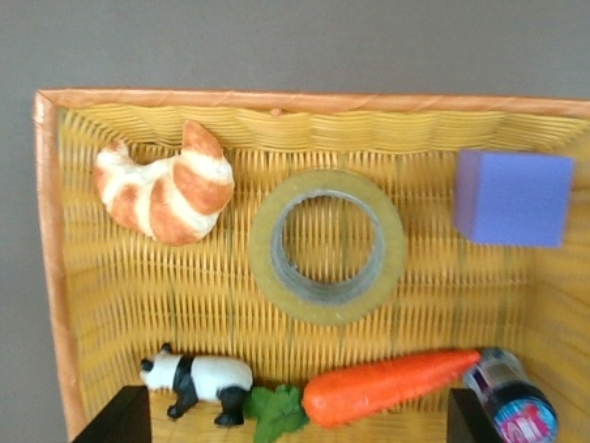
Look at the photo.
(1) Left of the end effector or right of it, where's the basket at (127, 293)?
[A] right [B] left
Solution: B
(2) how much further forward from the jaw tips to the tape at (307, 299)
[A] 3.5cm [B] 6.3cm [C] 19.9cm [D] 11.2cm
Solution: C
(3) How far forward until the jaws are level with the basket?
[A] 3.2cm [B] 12.3cm [C] 24.2cm [D] 6.2cm
Solution: C
